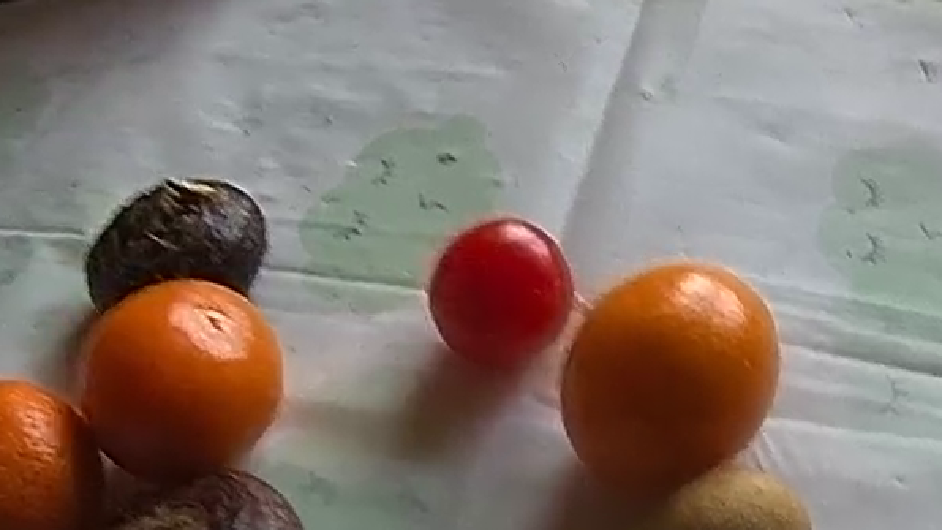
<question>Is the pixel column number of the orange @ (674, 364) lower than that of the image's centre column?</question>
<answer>No.</answer>
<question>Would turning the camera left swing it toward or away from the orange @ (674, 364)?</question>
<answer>Away from.</answer>
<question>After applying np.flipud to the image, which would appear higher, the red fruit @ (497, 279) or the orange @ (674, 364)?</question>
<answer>The orange.</answer>
